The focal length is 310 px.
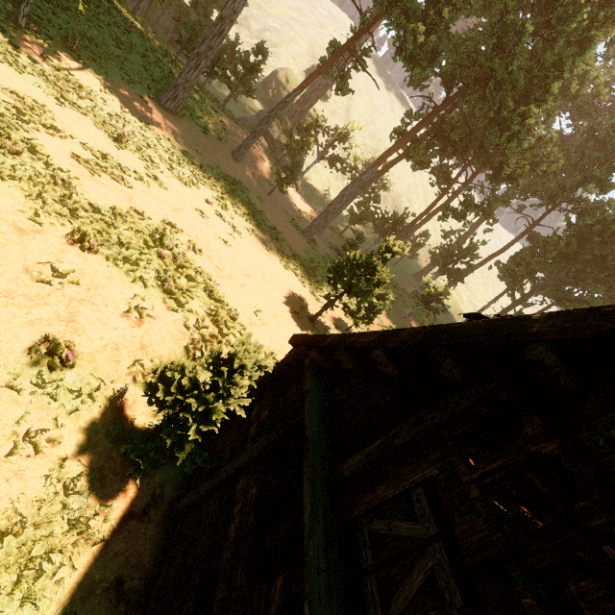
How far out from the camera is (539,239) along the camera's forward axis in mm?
34156

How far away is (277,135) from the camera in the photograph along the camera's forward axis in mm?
32062

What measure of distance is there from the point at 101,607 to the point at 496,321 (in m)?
6.57

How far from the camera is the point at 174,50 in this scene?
96.7 feet

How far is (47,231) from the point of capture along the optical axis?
6.89 metres

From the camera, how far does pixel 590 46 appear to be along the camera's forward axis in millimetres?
18266

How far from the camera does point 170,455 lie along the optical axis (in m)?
6.43

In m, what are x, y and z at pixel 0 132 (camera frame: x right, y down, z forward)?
(-7.70, -4.40, 7.71)

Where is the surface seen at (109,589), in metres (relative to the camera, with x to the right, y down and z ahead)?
(-2.97, 4.22, 4.61)

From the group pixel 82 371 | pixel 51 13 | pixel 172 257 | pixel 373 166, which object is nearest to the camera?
pixel 82 371

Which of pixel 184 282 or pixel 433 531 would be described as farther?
pixel 184 282

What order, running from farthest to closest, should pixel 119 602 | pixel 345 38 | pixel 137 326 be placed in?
1. pixel 345 38
2. pixel 137 326
3. pixel 119 602

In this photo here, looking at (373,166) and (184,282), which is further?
(373,166)

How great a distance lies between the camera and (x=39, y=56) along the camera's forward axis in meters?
12.6

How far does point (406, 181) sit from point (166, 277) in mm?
61098

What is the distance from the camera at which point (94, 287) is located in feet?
22.2

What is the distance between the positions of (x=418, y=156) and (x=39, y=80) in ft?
83.5

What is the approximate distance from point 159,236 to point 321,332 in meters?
9.64

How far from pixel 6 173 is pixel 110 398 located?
591 cm

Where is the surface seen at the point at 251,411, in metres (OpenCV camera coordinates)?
(-1.22, 2.26, 6.67)

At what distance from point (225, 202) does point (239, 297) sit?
9.04 m

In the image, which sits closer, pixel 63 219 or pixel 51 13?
pixel 63 219

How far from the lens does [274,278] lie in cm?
1694
